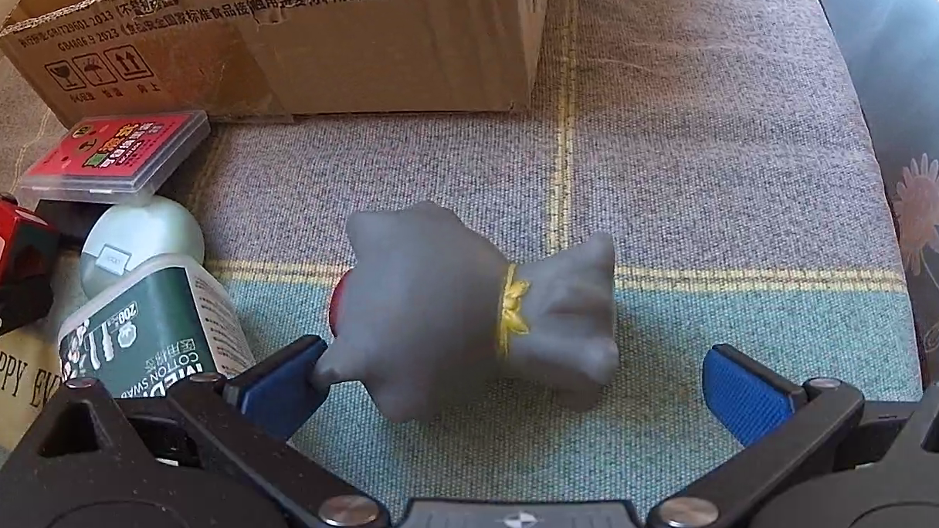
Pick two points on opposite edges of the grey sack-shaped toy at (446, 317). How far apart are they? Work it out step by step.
Physical span ~ 6.5 cm
Endpoints: (332, 297), (618, 349)
Apparent span = sqrt((618 - 332)**2 + (349 - 297)**2) = 291 px
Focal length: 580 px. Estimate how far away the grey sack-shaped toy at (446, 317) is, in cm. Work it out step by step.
Distance = focal length * physical span / apparent span = 580 * 6.5 / 291 = 13.0 cm
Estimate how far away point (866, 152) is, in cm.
19.3
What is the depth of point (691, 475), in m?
0.142
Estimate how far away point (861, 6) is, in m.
0.710
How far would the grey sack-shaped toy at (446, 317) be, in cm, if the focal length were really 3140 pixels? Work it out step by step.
Distance = focal length * physical span / apparent span = 3140 * 6.5 / 291 = 70.1 cm
